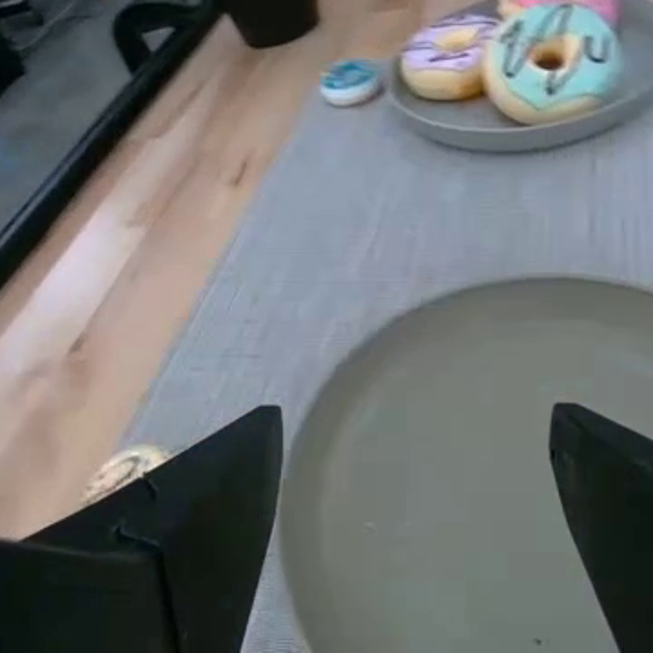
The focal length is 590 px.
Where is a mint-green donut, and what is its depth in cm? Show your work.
Pixel: (570, 28)
Edges: (487, 72), (617, 39)
Apparent span = sqrt((617 - 487)^2 + (72 - 39)^2) = 134 px
Physical span ≈ 7.9 cm
Depth = focal length * physical span / apparent span = 590 * 7.9 / 134 = 34.8 cm
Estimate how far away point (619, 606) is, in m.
0.082
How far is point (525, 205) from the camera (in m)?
0.339
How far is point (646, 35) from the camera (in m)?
0.404
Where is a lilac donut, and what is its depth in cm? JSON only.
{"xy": [441, 57], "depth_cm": 41.0}
